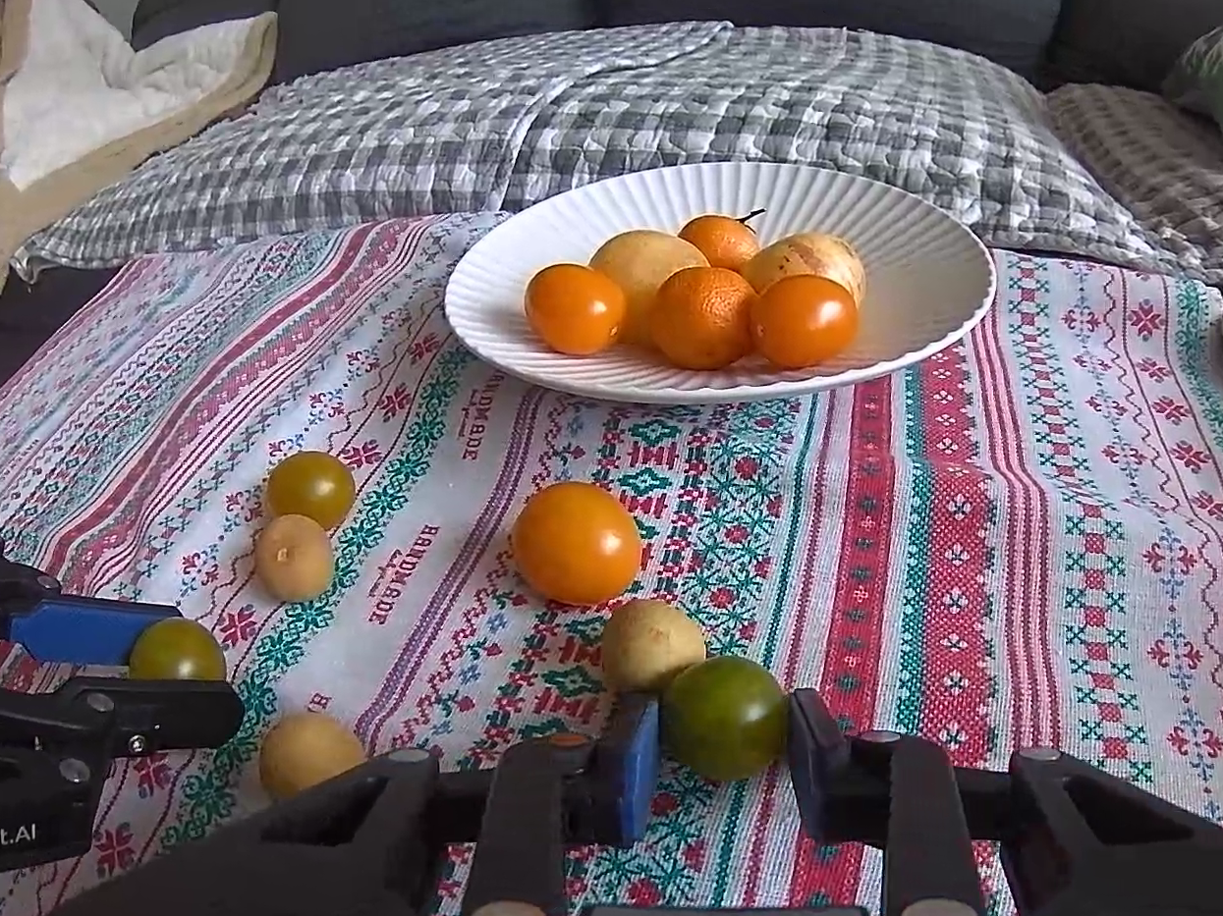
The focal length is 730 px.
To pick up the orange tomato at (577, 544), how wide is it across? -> 3.6cm
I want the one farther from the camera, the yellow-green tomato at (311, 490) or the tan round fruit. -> The yellow-green tomato
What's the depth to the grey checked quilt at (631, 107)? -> 39.1cm
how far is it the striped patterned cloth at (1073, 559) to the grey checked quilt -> 36.9cm
